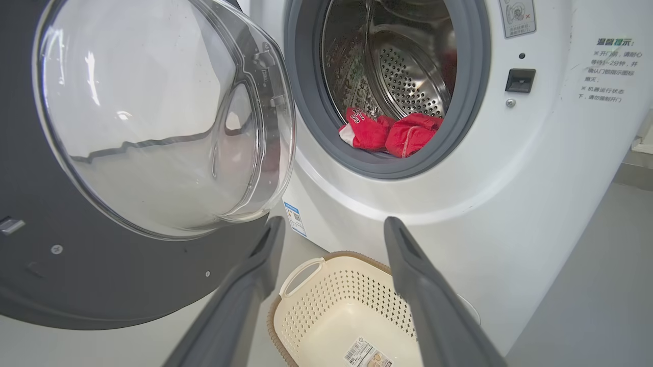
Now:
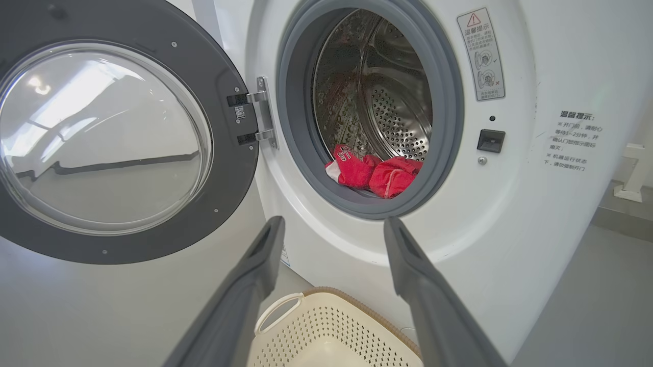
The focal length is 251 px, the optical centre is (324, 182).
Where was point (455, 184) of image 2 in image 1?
[480, 133]
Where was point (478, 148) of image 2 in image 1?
[506, 89]
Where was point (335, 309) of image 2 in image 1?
[356, 271]
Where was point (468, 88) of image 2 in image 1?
[496, 25]
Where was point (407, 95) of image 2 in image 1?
[418, 51]
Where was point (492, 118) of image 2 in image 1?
[521, 56]
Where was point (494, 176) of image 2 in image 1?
[521, 119]
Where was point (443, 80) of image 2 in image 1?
[468, 19]
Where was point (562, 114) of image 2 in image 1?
[599, 42]
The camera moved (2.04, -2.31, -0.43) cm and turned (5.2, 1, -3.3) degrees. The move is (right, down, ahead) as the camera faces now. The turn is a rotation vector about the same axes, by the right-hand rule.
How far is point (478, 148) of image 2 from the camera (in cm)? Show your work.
Same point in image 1: (506, 89)
Lens distortion: small
Without the rotation = (506, 89) rotated by (-5.2, -1, 3.3) degrees = (499, 125)
Disparity in y = 125 - 148 = -23 px
Pixels from centre = 125 - 182 = -57 px
Depth = (focal length × move down - pixels from centre × move ahead) / disparity = (251 × (-2.31) - (-57) × (-0.43)) / (-23) = (-579.81 - 24.51) / (-23) = -604.32 / (-23) = 26.3 cm
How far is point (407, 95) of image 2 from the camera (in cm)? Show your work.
Same point in image 1: (418, 51)
Lens distortion: small
Without the rotation = (418, 51) rotated by (-5.2, -1, 3.3) degrees = (416, 85)
Disparity in y = 85 - 95 = -10 px
Pixels from centre = 85 - 182 = -97 px
Depth = (focal length × move down - pixels from centre × move ahead) / disparity = (251 × (-2.31) - (-97) × (-0.43)) / (-10) = (-579.81 - 41.71) / (-10) = -621.52 / (-10) = 62.2 cm
